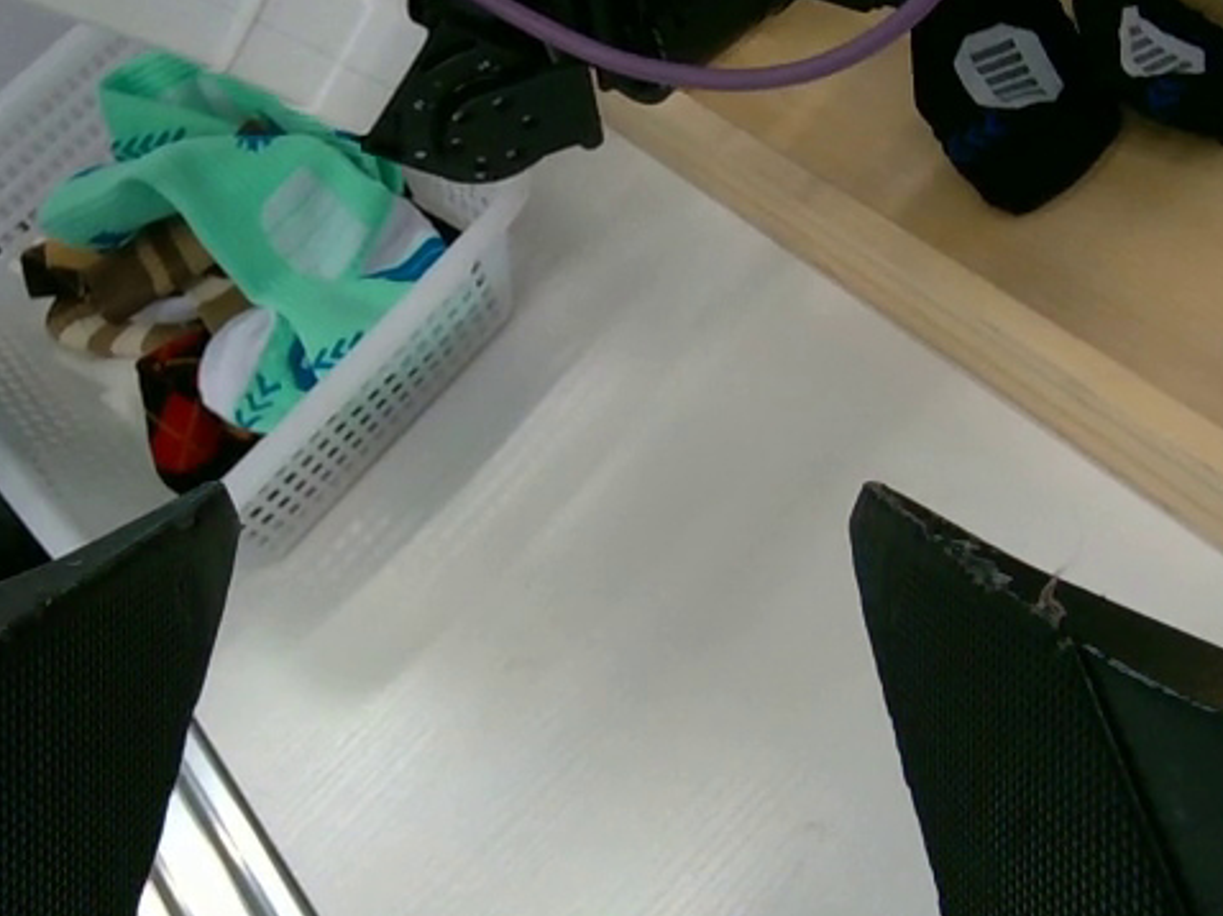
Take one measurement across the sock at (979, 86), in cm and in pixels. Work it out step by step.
True span ≈ 7.8 cm
Endpoints: (927, 120), (1072, 28)
Apparent span = sqrt((1072 - 927)^2 + (120 - 28)^2) = 172 px
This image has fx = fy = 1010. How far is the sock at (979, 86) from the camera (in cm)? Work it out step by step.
Depth = focal length * true span / apparent span = 1010 * 7.8 / 172 = 45.8 cm
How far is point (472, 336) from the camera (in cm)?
49.8
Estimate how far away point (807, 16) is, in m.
0.57
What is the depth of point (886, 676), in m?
0.14
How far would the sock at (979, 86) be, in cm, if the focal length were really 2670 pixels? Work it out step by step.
Depth = focal length * true span / apparent span = 2670 * 7.8 / 172 = 121.1 cm
